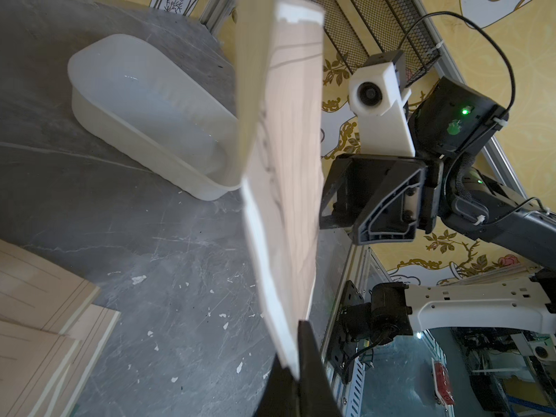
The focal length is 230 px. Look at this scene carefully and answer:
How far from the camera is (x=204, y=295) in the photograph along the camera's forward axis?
33.2 centimetres

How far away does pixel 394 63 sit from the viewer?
5.58 inches

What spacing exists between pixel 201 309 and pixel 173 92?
0.336m

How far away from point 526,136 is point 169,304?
0.764m

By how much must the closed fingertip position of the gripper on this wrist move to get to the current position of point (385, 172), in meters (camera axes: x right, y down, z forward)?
(0.084, -0.076, 0.094)

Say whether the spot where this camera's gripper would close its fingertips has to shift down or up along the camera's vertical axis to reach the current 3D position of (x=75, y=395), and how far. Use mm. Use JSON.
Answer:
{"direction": "down", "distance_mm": 106}

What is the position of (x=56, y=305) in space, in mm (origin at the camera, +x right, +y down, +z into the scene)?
(-192, 79, 218)

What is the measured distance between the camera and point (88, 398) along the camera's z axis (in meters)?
0.226

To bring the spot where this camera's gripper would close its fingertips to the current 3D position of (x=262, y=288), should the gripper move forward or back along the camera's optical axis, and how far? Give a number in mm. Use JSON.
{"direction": "back", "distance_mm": 30}

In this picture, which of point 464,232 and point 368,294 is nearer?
point 464,232

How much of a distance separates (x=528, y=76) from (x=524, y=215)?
1.456ft

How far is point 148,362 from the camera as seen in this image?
263 mm

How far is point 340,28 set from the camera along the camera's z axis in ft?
1.750

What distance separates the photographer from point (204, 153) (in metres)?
0.437

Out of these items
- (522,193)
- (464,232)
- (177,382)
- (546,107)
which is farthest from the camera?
(522,193)

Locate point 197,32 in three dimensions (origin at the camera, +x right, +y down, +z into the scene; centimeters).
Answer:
(-19.8, -41.4, 58.7)

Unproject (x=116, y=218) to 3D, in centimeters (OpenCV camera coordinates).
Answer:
(-19.5, 1.1, 29.8)

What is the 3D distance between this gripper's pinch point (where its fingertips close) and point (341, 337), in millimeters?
441

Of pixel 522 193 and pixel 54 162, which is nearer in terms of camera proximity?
pixel 54 162

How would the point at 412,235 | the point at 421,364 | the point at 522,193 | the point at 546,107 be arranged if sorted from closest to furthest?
the point at 412,235 < the point at 546,107 < the point at 522,193 < the point at 421,364

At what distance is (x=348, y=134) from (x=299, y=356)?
2.154ft

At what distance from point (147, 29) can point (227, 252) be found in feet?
1.473

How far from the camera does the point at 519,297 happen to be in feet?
1.059

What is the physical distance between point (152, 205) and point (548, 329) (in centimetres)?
57.4

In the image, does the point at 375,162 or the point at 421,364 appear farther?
the point at 421,364

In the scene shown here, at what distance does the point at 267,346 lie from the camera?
1.200ft

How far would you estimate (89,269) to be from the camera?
10.31 inches
